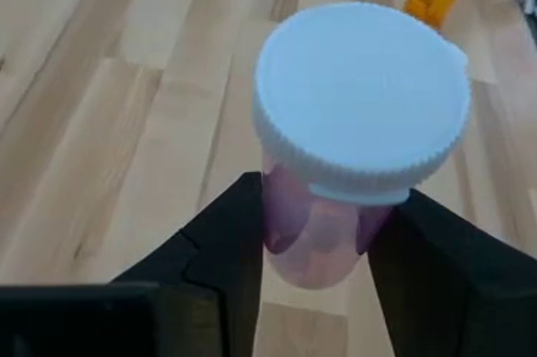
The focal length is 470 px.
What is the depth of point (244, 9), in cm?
39.5
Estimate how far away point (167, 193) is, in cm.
27.3
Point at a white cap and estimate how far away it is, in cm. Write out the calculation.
Position in the image: (361, 98)
Edges: (255, 77), (462, 128)
Size in the image = √((462 − 255)² + (128 − 77)²) = 213 px
True size ≈ 2.5 cm
Depth = focal length × true size / size in the image = 470 × 2.5 / 213 = 5.5 cm
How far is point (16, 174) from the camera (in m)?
0.26
